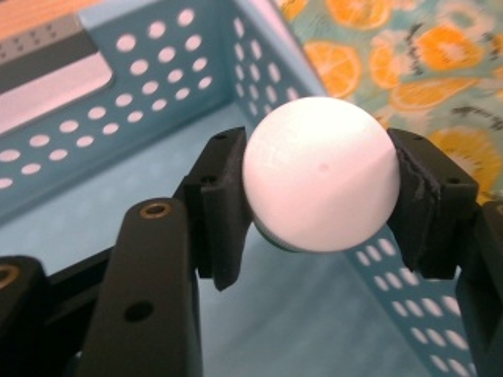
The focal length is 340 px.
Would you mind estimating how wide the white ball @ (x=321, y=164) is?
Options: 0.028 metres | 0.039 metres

0.039 metres

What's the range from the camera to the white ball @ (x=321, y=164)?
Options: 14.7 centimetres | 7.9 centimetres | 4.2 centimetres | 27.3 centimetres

7.9 centimetres

